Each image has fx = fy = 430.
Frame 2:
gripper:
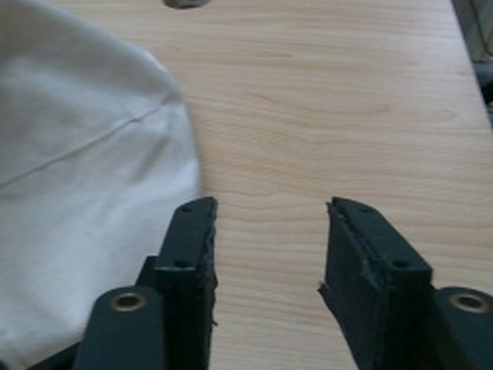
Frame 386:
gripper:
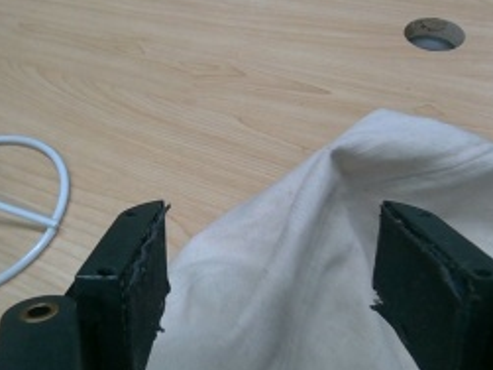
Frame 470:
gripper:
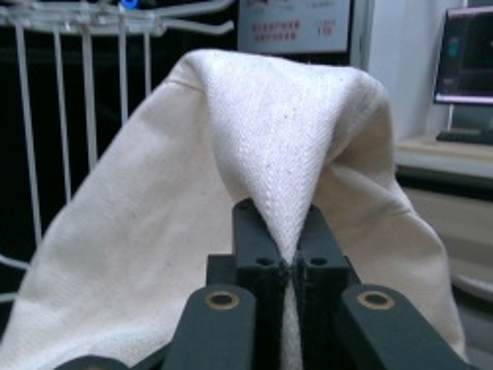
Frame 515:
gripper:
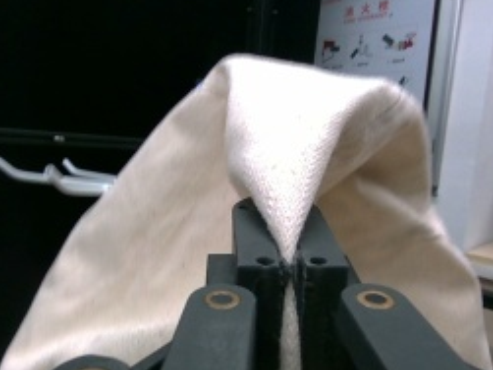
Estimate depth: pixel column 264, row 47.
Roughly 1.549 m.
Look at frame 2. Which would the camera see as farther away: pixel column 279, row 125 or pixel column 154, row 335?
Pixel column 279, row 125.
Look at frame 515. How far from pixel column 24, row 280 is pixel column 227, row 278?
Roughly 1.321 m.
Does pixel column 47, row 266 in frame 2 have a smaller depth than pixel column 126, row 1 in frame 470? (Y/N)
Y.
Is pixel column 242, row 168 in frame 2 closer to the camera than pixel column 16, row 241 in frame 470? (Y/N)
Y.
